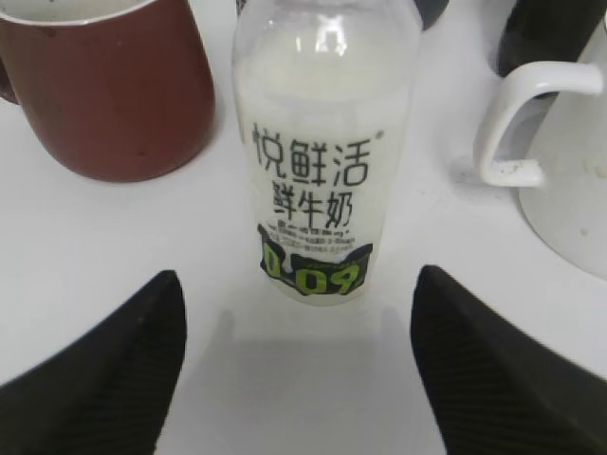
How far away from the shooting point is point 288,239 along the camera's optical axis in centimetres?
15.3

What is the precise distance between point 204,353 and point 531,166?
0.15 m

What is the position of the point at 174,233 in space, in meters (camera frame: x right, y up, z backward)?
(-0.058, -0.010, -0.206)

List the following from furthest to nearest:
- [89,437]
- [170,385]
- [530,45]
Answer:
[530,45]
[170,385]
[89,437]

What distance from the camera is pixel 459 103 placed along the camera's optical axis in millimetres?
270

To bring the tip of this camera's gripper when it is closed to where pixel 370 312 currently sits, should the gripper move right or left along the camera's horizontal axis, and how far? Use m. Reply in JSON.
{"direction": "right", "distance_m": 0.026}

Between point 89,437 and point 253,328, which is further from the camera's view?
point 253,328

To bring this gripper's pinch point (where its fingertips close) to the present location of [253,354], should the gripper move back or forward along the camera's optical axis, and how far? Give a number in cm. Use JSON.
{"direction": "forward", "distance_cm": 4.9}

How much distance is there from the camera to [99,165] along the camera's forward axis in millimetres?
215

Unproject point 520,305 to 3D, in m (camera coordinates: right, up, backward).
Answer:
(0.083, -0.037, -0.181)

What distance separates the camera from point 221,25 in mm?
339

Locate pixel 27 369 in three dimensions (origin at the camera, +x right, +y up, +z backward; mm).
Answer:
(-98, -56, -166)

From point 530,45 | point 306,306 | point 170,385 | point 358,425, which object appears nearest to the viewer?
point 170,385

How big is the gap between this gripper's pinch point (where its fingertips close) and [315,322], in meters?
0.06

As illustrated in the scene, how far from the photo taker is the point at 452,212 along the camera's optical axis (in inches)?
8.39

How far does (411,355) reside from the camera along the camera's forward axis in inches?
6.64

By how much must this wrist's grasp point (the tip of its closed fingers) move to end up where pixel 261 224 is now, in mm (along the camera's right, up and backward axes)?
(-14, 21, -38)

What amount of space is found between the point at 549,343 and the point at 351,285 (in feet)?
0.25

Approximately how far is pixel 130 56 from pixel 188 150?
5.4 cm

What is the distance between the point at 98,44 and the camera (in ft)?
0.58

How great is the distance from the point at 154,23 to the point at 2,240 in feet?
0.38

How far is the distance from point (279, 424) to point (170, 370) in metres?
0.06

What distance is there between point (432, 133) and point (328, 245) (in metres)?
0.13

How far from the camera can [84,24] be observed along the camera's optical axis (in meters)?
0.17

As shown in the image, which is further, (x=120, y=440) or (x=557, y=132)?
(x=557, y=132)

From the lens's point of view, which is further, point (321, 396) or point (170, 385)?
point (321, 396)

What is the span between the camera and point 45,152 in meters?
0.24
